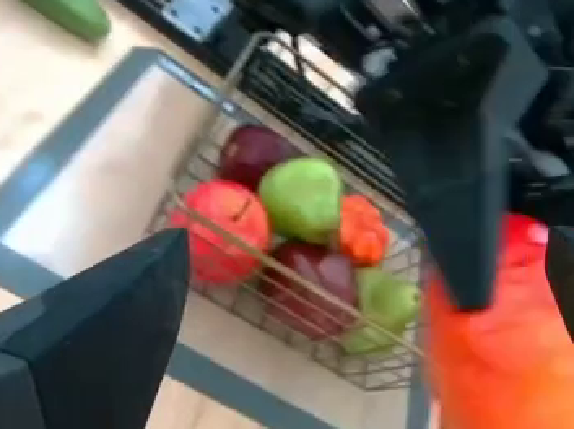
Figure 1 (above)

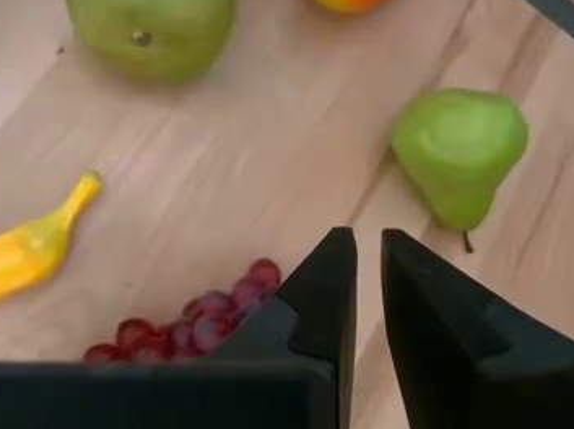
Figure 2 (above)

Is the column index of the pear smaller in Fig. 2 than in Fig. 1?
no
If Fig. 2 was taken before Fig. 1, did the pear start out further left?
no
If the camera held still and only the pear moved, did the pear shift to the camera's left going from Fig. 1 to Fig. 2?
no
